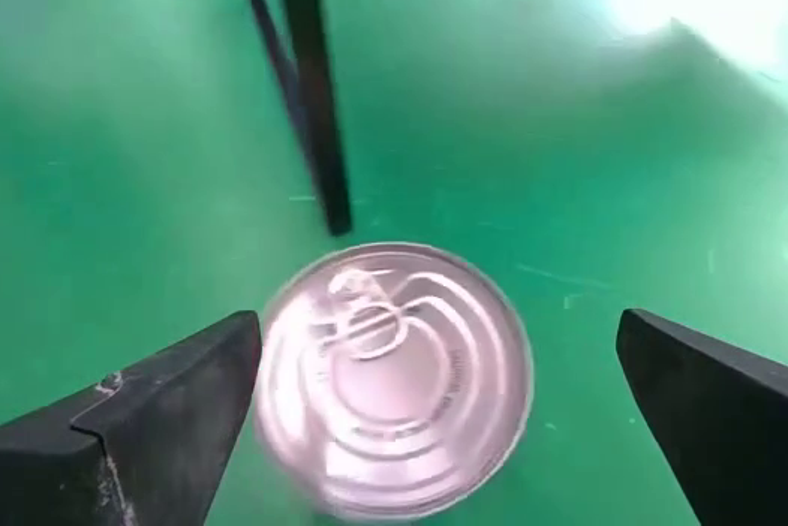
Give the lateral move that would center the gripper on the silver-topped round metal tin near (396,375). Report lengths in centimeters.
left: 1.4 cm
Along the approach axis only, how far from the fingertips to the silver-topped round metal tin in centimeters?
4.5 cm
